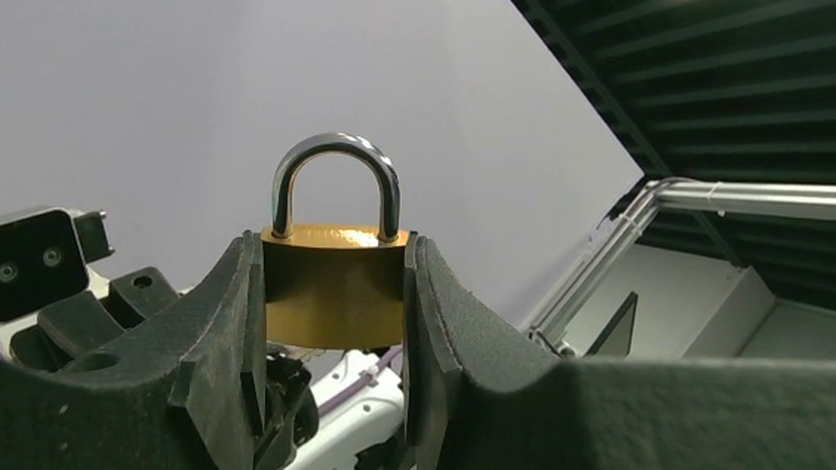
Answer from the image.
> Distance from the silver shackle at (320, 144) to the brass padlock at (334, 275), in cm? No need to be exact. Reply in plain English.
Looks like 3 centimetres.
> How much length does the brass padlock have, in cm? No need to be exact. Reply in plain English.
around 5 centimetres
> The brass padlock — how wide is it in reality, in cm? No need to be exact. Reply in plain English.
About 3 centimetres.
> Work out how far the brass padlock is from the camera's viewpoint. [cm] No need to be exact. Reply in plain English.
The brass padlock sits about 14 centimetres away.
